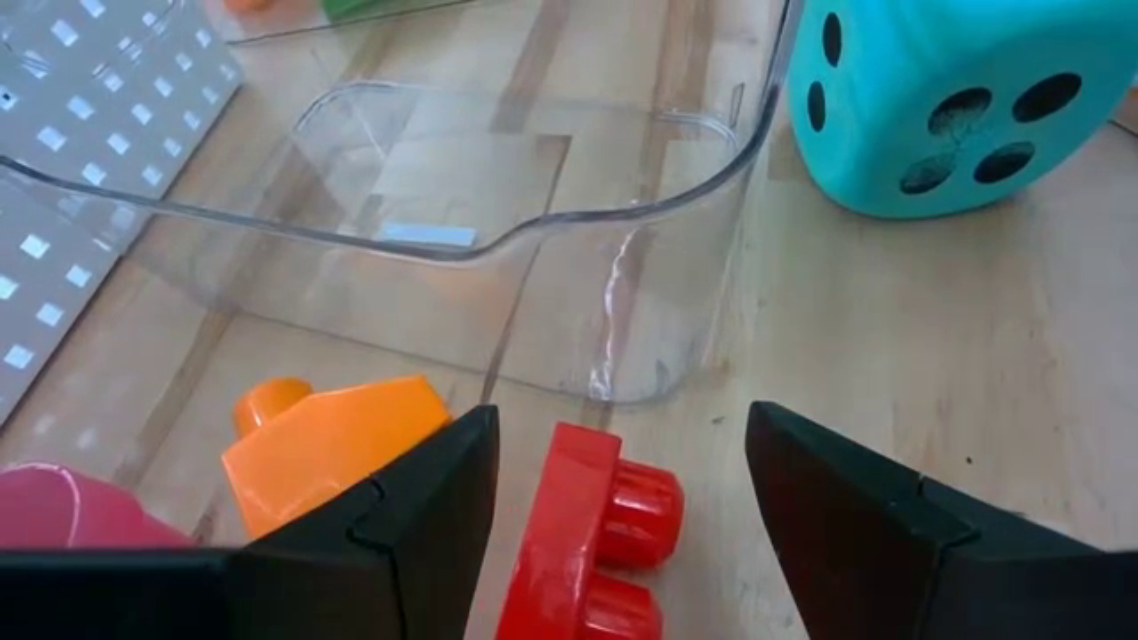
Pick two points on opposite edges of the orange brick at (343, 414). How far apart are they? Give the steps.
Real size ≈ 6.2 cm
Opposite edges: (227, 479), (415, 375)
Size in the image = √((415 - 227)² + (479 - 375)²) = 215 px
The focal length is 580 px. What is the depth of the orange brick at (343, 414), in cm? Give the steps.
Depth = focal length · real size / size in the image = 580 · 6.2 / 215 = 16.7 cm
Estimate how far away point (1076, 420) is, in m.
0.170
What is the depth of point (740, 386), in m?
0.192
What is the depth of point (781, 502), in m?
0.091
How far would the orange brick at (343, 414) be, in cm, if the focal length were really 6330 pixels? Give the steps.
Depth = focal length · real size / size in the image = 6330 · 6.2 / 215 = 182.5 cm
